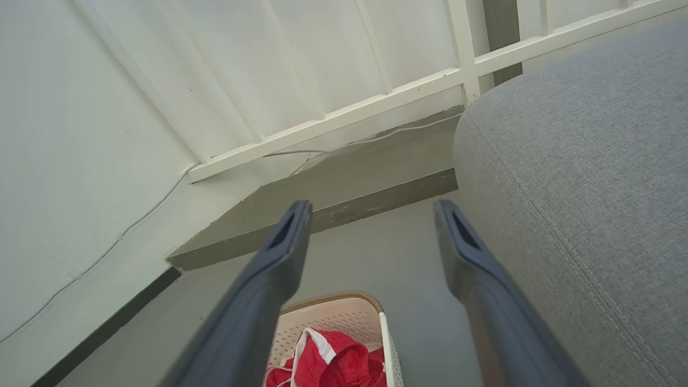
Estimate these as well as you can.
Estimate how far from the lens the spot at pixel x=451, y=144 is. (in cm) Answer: 83.1 cm
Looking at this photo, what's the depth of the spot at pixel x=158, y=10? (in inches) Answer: 31.6 in
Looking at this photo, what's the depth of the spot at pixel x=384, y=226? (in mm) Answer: 790 mm
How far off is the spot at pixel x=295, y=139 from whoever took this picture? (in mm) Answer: 869 mm
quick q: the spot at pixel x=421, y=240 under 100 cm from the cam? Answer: yes
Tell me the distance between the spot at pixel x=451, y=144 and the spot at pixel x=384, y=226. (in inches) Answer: 11.9 in
